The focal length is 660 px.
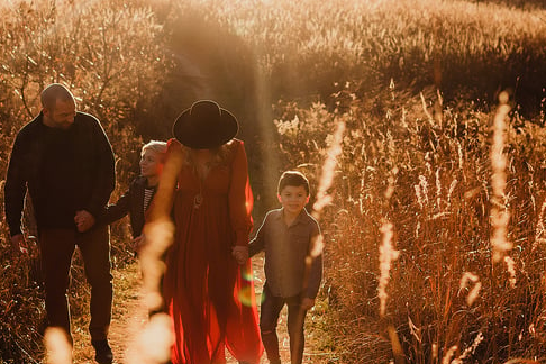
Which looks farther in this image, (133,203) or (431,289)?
(133,203)

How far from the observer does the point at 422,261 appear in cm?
458

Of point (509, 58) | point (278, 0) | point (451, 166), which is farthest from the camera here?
point (278, 0)

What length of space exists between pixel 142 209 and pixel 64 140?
75 cm

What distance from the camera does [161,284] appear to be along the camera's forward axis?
183 inches

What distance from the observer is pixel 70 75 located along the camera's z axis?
8.59 metres

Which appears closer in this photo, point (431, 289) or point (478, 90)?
point (431, 289)

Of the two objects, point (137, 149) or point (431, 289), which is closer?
point (431, 289)

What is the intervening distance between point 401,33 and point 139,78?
7.65 meters

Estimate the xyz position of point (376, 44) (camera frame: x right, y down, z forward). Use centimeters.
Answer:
(241, -322, 1522)

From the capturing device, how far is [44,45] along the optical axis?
369 inches

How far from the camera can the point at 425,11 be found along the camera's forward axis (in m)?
21.7

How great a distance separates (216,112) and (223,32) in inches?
500

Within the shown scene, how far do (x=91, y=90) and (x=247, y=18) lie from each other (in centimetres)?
931

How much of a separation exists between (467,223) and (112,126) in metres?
5.76

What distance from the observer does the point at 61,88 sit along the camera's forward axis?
14.2ft

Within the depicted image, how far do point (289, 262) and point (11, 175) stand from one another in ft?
6.38

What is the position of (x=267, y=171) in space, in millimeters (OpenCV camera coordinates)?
(-94, -192, 11043)

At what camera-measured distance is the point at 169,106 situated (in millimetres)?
12541

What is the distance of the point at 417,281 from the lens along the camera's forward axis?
4.50 meters

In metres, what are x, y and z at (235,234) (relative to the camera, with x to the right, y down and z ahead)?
(-0.26, 0.35, 4.54)

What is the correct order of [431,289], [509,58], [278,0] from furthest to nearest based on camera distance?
[278,0] → [509,58] → [431,289]

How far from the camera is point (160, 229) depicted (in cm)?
459
